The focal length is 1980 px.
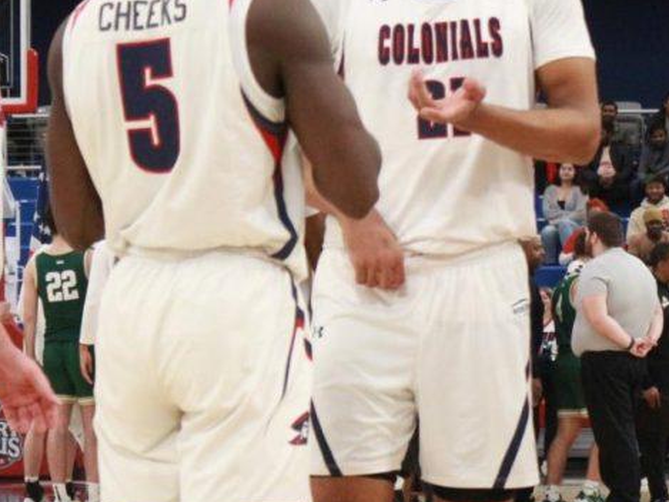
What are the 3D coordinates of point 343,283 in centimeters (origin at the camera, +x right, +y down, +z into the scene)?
(2, 7, 428)

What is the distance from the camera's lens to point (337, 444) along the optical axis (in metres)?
4.20

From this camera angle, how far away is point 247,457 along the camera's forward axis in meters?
3.48

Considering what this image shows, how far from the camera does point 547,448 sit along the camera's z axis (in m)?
14.6

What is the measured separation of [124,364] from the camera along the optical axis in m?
3.58

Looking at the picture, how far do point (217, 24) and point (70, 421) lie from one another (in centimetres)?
919

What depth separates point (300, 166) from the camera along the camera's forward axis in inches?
146

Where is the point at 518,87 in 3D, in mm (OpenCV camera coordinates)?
(401, -356, 4306)

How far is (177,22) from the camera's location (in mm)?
3519

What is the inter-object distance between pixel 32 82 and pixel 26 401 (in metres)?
12.0

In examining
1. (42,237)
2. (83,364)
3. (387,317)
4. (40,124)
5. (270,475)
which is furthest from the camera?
(40,124)

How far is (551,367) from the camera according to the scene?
43.2 ft

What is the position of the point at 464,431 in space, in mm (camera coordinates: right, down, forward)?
(274, 381, 4182)

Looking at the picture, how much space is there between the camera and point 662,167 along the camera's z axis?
19.4 m

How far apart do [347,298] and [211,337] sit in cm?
80

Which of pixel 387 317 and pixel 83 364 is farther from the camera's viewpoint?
pixel 83 364

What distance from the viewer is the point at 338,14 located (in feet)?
14.5

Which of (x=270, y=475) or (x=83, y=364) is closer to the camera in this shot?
(x=270, y=475)

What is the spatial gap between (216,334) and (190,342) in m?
0.05

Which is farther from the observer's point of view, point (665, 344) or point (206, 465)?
point (665, 344)

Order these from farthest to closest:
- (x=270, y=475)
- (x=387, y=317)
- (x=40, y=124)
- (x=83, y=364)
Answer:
1. (x=40, y=124)
2. (x=83, y=364)
3. (x=387, y=317)
4. (x=270, y=475)

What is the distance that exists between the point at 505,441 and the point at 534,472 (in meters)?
0.16

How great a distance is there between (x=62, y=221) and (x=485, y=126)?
34.3 inches
